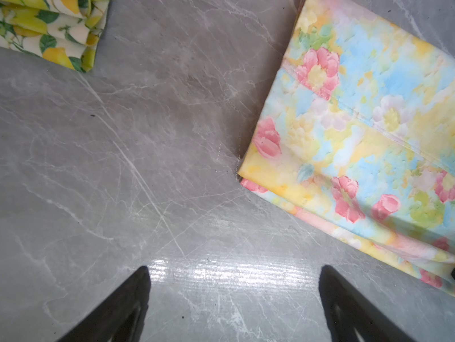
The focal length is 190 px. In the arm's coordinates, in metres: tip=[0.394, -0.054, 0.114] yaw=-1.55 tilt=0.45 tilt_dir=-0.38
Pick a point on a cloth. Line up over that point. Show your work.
Cloth: at (382, 150)
Going straight down, the gripper lands at: (219, 215)
Error right in the image ≈ 0.165 m
Error up in the image ≈ 0.061 m
Image right, in the arm's axes = (cos(yaw), sin(yaw)) = (cos(-1.55), sin(-1.55)) = (0.021, -1.000)
Image up, in the arm's axes = (-sin(yaw), cos(yaw)) = (1.000, 0.021)
Move = error right × image right + error up × image up = 0.165 × (0.021, -1.000) + 0.061 × (1.000, 0.021) = (0.064, -0.164) m
Goal = tip + move = (0.394, -0.054) + (0.064, -0.164) = (0.458, -0.218) m
Length of the move = √(0.064² + (-0.164)²) = 0.176 m
Lined up before moving (within 0.02 m)? 0.176 ≥ 0.02, so no
